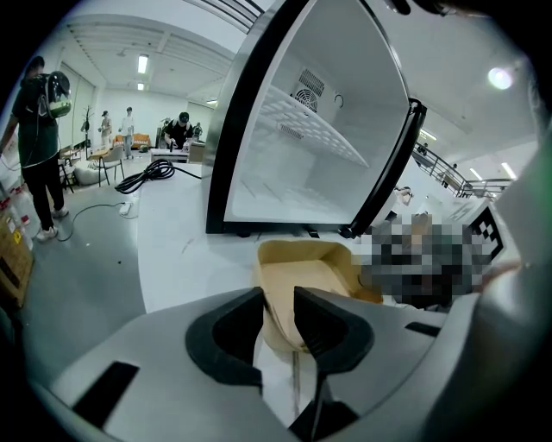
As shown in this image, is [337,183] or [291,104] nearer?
[291,104]

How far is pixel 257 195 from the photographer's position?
25.2cm

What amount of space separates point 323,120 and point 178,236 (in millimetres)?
292

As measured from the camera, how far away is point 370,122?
29.5 centimetres

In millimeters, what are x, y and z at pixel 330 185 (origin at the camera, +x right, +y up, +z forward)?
(182, 135, 430)

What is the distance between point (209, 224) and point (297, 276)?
13.0cm

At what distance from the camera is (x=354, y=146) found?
0.35m

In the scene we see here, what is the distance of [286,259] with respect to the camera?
0.524 feet

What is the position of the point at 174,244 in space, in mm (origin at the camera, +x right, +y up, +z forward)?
(-146, -30, 154)

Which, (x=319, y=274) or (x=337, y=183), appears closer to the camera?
(x=319, y=274)

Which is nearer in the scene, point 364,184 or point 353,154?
point 353,154

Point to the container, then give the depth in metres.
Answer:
(304, 264), 0.175 metres

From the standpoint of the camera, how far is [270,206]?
234mm

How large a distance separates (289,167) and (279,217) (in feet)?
0.82

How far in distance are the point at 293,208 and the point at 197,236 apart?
188mm

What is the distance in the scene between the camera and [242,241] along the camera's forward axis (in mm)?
215

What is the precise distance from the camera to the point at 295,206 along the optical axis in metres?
0.28

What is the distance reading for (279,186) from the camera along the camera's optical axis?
36.0 centimetres
